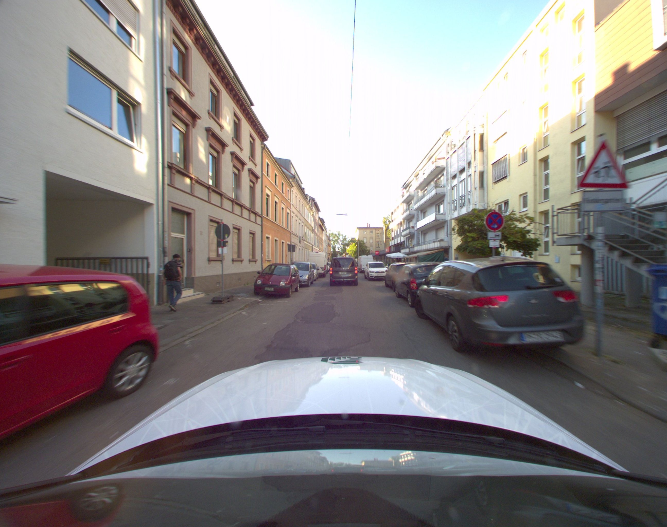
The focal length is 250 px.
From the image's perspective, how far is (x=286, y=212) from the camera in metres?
27.1

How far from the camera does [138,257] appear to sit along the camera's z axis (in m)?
8.17

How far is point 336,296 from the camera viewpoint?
37.3 feet

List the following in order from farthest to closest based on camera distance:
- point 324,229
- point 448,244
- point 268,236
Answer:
point 324,229 → point 448,244 → point 268,236

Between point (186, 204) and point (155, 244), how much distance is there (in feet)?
7.79

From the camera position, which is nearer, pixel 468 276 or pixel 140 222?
pixel 468 276

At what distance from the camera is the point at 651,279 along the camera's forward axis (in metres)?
4.01

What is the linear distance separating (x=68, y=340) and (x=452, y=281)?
5.19 m

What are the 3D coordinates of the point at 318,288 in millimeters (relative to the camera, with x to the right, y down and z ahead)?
(-1211, 1590, 15219)

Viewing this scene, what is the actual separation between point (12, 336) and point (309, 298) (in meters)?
9.02

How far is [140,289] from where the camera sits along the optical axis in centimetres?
321

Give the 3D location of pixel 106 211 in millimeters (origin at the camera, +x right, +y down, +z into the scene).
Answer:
(-7607, -1640, 8198)

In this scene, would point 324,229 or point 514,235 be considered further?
point 324,229

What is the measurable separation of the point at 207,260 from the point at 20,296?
379 inches

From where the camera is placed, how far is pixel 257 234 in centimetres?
1790

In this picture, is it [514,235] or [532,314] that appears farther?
[514,235]

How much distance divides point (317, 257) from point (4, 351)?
77.3 feet

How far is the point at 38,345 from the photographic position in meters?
2.12

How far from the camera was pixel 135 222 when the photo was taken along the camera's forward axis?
817 cm

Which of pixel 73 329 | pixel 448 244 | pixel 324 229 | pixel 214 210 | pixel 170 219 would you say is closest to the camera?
pixel 73 329

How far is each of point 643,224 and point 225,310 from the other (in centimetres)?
1144

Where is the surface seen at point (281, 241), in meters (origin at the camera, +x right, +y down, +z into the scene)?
(-5.63, -1.99, 24.79)

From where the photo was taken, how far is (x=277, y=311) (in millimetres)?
7993
